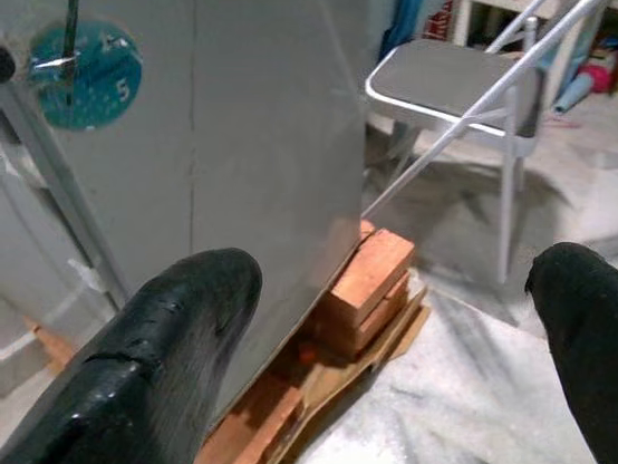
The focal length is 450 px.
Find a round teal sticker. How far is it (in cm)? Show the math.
Position in the image: (85, 60)
Endpoints: (28, 75), (141, 75)
Size in the image = 141 − 28 = 113 px
Real size ≈ 7.3 cm
Depth = focal length × real size / size in the image = 450 × 7.3 / 113 = 29.1 cm
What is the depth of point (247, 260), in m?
0.100
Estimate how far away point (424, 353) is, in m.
0.941
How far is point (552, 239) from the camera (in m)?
1.188
